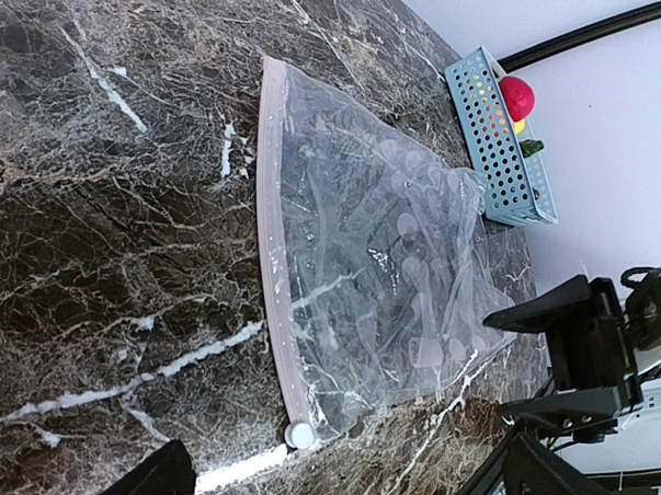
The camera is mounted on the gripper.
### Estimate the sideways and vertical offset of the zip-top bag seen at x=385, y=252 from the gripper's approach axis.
Right by 1.3 in, then down by 1.2 in

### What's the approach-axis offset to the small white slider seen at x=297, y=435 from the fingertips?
3.1 in

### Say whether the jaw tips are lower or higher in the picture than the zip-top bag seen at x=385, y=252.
Lower

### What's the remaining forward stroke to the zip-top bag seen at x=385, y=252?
9.0 in

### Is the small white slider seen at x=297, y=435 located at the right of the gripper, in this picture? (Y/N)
N

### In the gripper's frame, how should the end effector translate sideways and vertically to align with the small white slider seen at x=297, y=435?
Left by 1.1 in, then down by 3.2 in

